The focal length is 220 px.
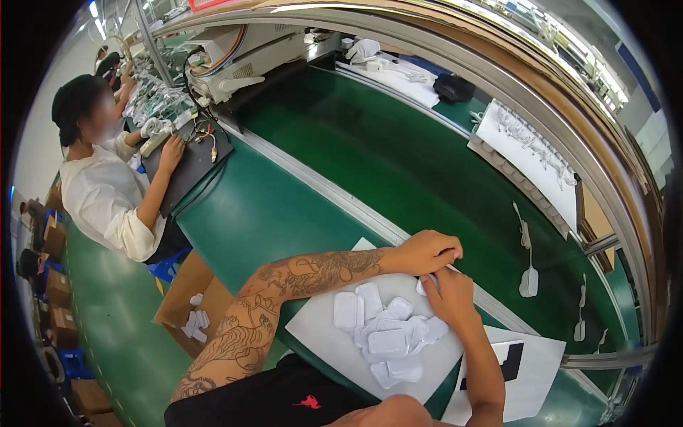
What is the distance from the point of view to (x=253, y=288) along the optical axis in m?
0.313

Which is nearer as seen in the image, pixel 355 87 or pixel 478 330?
pixel 478 330

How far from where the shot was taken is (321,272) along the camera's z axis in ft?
1.202

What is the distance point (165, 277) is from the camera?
2.608 ft

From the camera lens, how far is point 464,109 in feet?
2.202

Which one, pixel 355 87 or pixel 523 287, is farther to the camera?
pixel 355 87

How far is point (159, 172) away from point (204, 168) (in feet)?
0.532

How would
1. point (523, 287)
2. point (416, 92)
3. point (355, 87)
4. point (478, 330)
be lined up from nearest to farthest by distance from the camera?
1. point (478, 330)
2. point (523, 287)
3. point (416, 92)
4. point (355, 87)

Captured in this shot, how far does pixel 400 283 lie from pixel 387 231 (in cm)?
11.6

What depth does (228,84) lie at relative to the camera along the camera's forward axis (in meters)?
0.447

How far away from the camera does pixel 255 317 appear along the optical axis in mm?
262

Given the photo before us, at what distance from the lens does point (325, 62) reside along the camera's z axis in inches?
26.06

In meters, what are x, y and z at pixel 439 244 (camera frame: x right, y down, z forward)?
(0.172, 0.038, 0.373)

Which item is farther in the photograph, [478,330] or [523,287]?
[523,287]

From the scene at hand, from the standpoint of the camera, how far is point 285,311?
397 mm

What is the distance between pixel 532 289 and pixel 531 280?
0.027 metres

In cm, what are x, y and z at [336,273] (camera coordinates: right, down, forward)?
(-1.5, 8.5, 37.1)

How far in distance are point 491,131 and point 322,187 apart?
592 mm

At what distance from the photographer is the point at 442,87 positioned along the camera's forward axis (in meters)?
0.632

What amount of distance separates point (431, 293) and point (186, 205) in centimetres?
63.0

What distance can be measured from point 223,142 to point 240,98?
14.7 centimetres

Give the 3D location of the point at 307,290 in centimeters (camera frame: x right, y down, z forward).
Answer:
(-6.6, 11.6, 36.5)

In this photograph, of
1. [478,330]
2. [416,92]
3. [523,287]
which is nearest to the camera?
[478,330]
